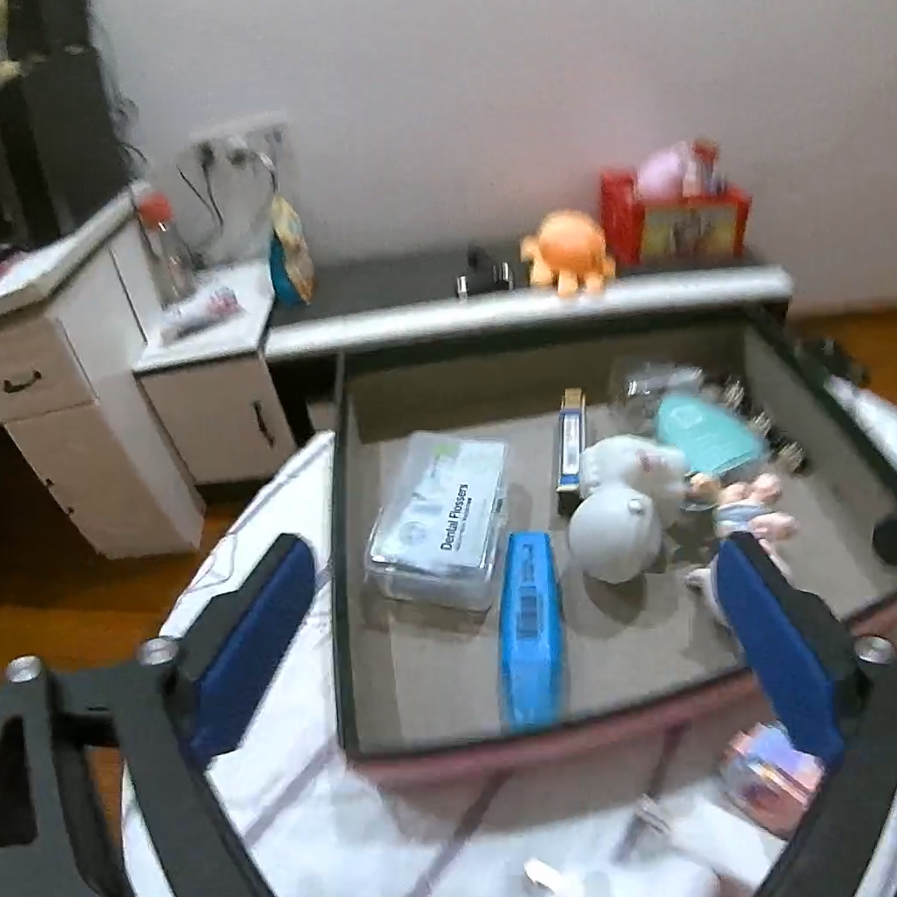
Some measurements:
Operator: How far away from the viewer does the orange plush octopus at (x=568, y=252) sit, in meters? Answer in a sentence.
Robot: The range from the camera to the orange plush octopus at (x=568, y=252) is 1.069 m.
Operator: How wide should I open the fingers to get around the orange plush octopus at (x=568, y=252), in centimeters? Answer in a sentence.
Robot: The real width of the orange plush octopus at (x=568, y=252) is roughly 17.0 cm.
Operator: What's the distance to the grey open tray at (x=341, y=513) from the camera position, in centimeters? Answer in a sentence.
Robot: Seen from the camera, the grey open tray at (x=341, y=513) lies at a depth of 23.1 cm.
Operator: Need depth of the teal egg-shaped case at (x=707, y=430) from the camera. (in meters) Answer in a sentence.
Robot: The teal egg-shaped case at (x=707, y=430) appears at a camera distance of 0.284 m.
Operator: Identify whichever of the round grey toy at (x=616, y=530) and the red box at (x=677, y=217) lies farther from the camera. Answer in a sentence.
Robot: Given the round grey toy at (x=616, y=530) and the red box at (x=677, y=217), the farther one from the lens is the red box.
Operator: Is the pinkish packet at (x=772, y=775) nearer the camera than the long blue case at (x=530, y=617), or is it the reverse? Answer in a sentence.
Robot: Between the pinkish packet at (x=772, y=775) and the long blue case at (x=530, y=617), the one closer to the camera is the pinkish packet.
